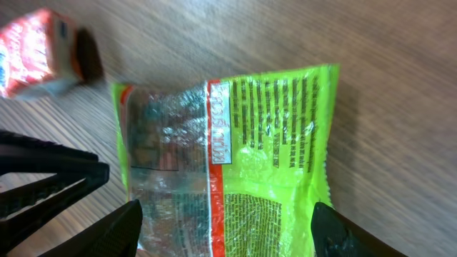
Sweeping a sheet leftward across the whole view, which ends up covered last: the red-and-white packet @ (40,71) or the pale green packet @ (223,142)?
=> The red-and-white packet
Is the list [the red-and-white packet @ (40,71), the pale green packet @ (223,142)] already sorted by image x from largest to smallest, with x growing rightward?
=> No
